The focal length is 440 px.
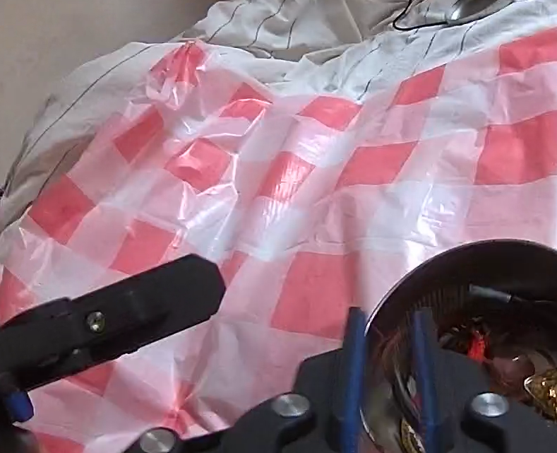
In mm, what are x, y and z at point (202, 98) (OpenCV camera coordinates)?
(-89, -139, 466)

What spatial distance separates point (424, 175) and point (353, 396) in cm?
21.1

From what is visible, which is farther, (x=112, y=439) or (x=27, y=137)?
(x=27, y=137)

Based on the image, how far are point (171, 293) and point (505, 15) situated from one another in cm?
42.0

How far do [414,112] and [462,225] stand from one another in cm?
14.7

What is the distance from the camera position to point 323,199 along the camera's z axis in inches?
12.85

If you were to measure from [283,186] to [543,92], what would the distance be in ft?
0.739

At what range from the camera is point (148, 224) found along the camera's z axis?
15.64 inches

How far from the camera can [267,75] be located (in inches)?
21.14

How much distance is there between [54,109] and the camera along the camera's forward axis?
1.536ft

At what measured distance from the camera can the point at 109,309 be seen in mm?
110

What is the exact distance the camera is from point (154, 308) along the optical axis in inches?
4.64

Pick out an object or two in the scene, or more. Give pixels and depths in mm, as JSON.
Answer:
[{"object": "tin", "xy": [500, 342], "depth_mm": 155}]

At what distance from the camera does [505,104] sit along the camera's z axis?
10.34 inches

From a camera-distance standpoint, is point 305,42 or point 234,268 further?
point 305,42

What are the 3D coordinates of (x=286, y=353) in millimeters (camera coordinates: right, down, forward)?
(3, 76, 255)

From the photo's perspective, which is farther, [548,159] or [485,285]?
[548,159]

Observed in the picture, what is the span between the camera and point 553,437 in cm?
5.9
